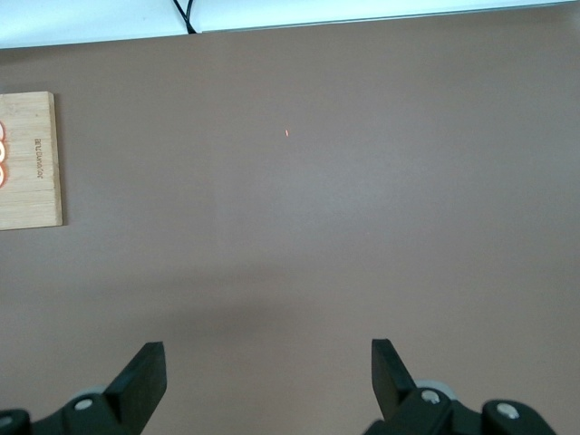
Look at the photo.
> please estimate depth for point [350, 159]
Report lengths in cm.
62.4 centimeters
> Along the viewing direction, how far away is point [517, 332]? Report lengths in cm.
62.1 centimeters
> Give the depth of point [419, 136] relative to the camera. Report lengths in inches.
24.6 inches
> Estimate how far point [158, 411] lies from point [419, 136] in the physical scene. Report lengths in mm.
676 millimeters
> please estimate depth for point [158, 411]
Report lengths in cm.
61.8 centimeters
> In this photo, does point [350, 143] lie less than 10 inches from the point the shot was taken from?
no
